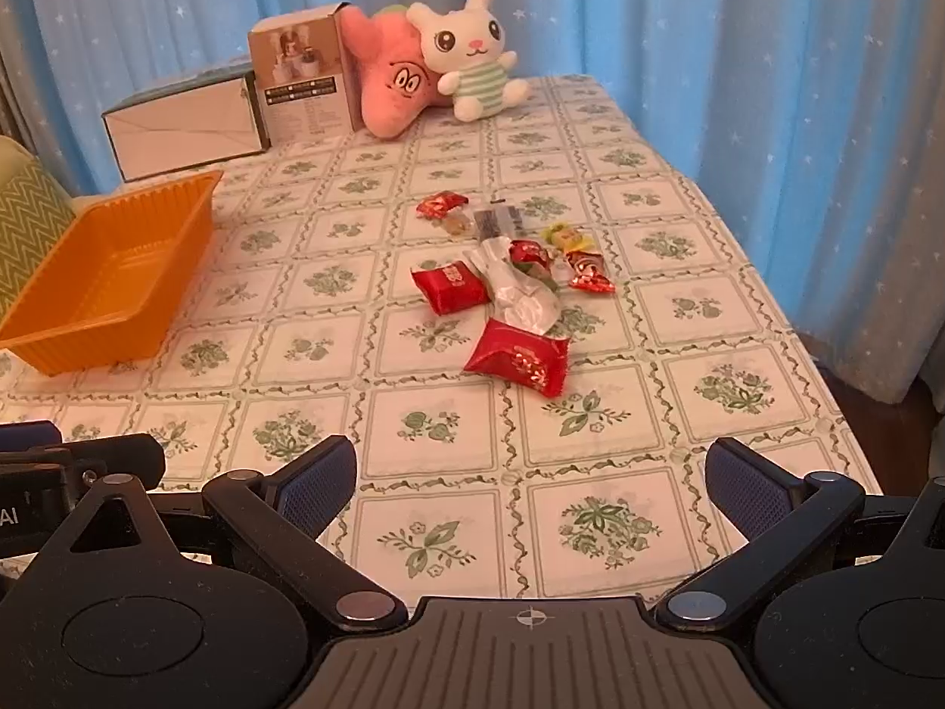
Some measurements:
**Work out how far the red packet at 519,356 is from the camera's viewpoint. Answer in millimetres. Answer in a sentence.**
In this image, the depth of the red packet at 519,356 is roughly 370 millimetres.

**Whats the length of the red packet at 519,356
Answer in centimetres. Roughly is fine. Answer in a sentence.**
Based on the photo, the length of the red packet at 519,356 is estimated at 6 centimetres.

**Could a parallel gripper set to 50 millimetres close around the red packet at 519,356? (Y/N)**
Y

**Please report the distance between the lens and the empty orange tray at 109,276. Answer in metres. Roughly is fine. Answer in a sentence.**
Measured from the camera, the empty orange tray at 109,276 is 0.54 metres away.

